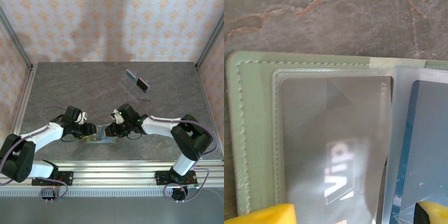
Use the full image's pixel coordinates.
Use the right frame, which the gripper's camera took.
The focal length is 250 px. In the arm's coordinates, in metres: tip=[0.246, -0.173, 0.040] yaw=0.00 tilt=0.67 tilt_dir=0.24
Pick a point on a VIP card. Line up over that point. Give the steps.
VIP card: at (332, 173)
Where the gripper would land: (326, 191)
Gap right in the image ≈ 0.004 m
Gap up in the image ≈ 0.008 m
Image right, in the arm's axes = (cos(yaw), sin(yaw)) = (cos(0.00), sin(0.00)) = (1.000, 0.000)
Image up, in the arm's axes = (-sin(yaw), cos(yaw)) = (0.000, 1.000)
Move = gap right × image right + gap up × image up = 0.004 × (1.000, 0.000) + 0.008 × (0.000, 1.000) = (0.004, 0.008) m
Target = tip + move = (0.246, -0.173) + (0.004, 0.008) = (0.250, -0.165) m
Length of the move = √(0.004² + 0.008²) = 0.009 m
Lined up to begin with (within 0.02 m)? 0.009 < 0.02, so yes
